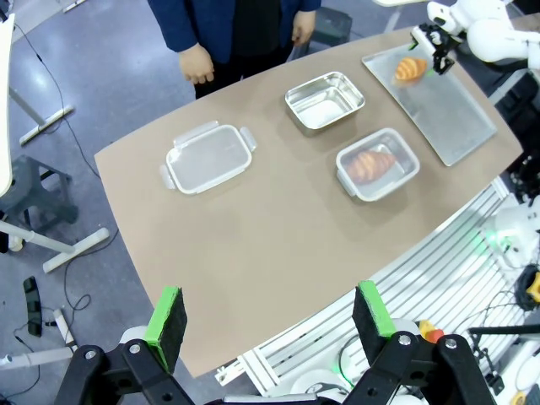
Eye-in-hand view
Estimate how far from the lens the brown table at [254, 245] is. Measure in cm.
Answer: 65cm.
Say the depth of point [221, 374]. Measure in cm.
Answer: 131cm.
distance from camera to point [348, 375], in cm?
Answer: 69cm.
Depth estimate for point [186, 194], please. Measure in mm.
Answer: 679mm.
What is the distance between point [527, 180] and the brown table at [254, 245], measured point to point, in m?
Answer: 2.32m.
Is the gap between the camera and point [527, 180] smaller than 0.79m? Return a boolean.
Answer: False
